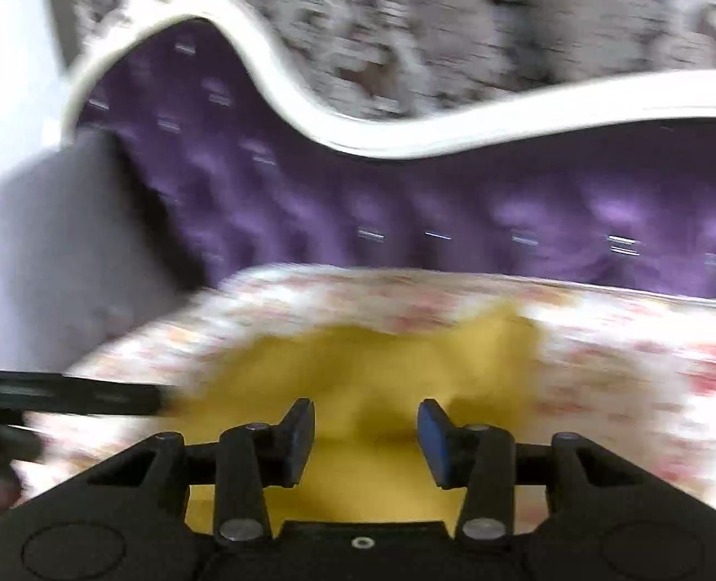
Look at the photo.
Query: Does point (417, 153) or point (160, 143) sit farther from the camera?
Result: Looks like point (160, 143).
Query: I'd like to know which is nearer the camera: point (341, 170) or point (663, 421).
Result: I'd say point (663, 421).
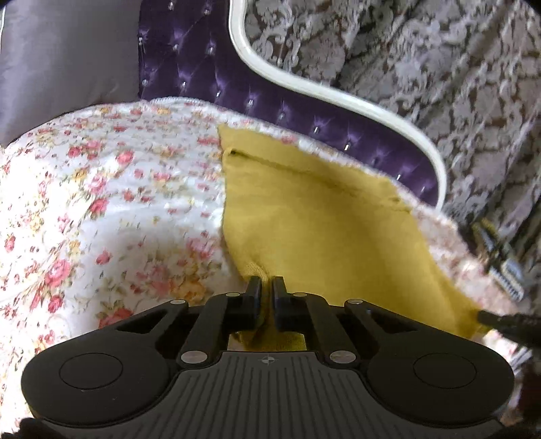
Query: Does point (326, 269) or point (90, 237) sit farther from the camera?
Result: Looks like point (326, 269).
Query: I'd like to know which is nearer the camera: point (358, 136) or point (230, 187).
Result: I'd say point (230, 187).
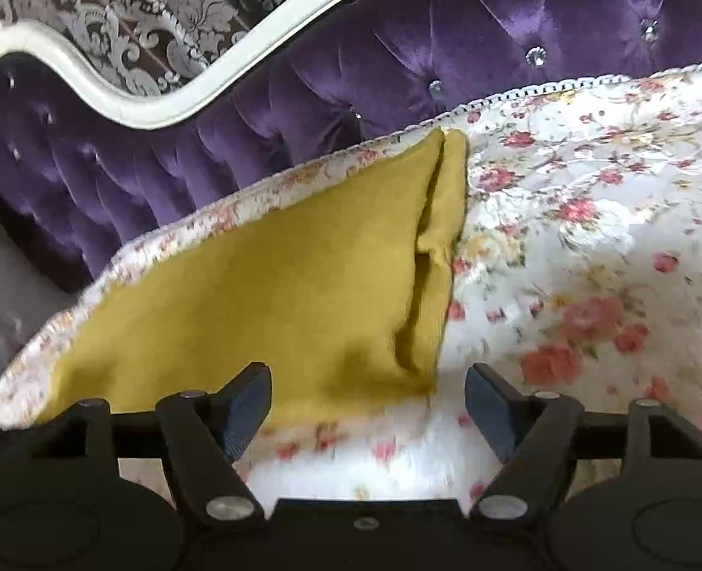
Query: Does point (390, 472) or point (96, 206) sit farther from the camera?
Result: Looks like point (96, 206).
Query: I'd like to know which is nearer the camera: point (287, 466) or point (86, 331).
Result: I'd say point (287, 466).
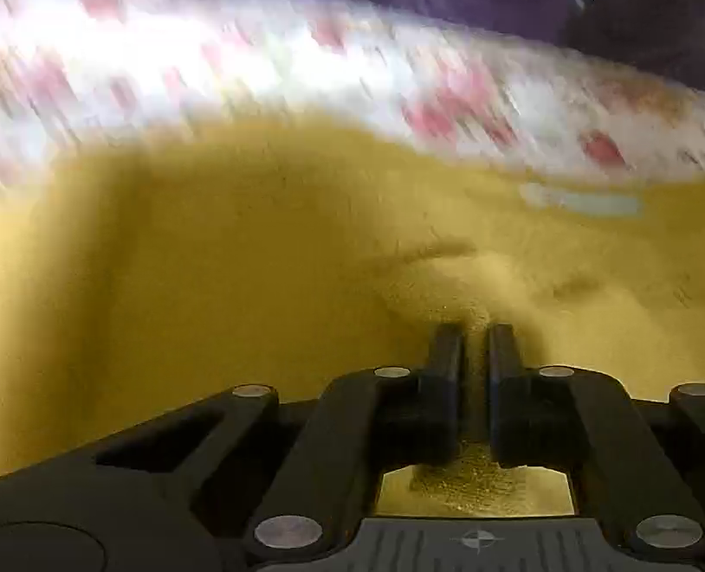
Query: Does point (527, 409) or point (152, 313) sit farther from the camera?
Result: Looks like point (152, 313).
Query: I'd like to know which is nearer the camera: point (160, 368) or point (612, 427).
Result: I'd say point (612, 427).
